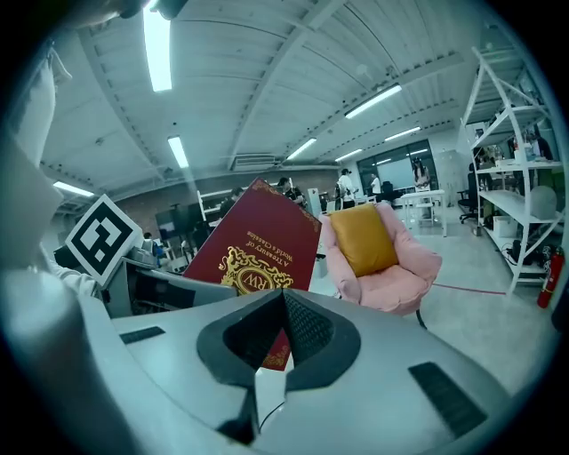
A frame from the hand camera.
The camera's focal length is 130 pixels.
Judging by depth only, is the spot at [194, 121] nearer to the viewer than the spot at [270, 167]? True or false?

True

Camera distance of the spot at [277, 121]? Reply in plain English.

Looking through the camera, the spot at [277, 121] is about 2.39 m away.

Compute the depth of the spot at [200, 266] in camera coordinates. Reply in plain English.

Relative to the camera, the spot at [200, 266] sits at a depth of 0.15 m.

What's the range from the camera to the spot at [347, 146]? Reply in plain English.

Seen from the camera, the spot at [347, 146] lies at a depth of 4.21 m.

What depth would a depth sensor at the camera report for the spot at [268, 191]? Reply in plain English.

The depth of the spot at [268, 191] is 0.24 m.

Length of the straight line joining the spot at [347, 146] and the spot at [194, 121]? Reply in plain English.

Measured point to point, the spot at [347, 146] and the spot at [194, 121] are 4.71 m apart.

